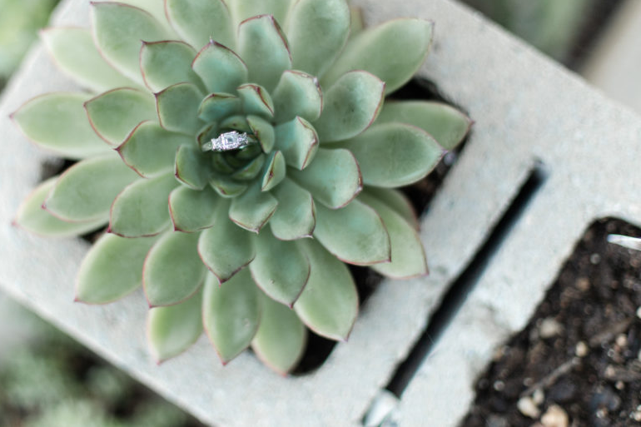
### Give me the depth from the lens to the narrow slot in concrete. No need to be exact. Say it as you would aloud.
thirty-eight centimetres

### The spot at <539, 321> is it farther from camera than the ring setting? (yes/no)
yes

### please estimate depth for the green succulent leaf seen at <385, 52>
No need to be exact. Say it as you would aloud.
thirty-three centimetres

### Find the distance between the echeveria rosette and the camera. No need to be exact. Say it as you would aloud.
thirty-four centimetres

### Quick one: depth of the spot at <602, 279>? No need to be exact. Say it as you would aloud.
thirty-seven centimetres

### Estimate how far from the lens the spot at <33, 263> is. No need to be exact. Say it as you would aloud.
thirty-eight centimetres

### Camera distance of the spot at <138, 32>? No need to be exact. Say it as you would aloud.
thirty-three centimetres

